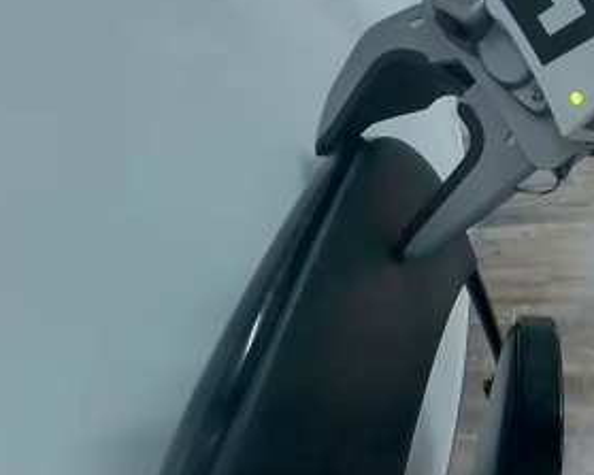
### Depth reading at the surface at (422, 94)?
(A) 419 mm
(B) 209 mm
(C) 840 mm
B

### Let me know the depth of the surface at (422, 99).
(A) 212 mm
(B) 1825 mm
(C) 890 mm
(D) 434 mm
A

### Give me the difference in range between the surface at (480, 356) and the surface at (495, 150), the first being farther.
(A) 803 mm
(B) 1140 mm
(C) 2298 mm
(D) 1619 mm
A

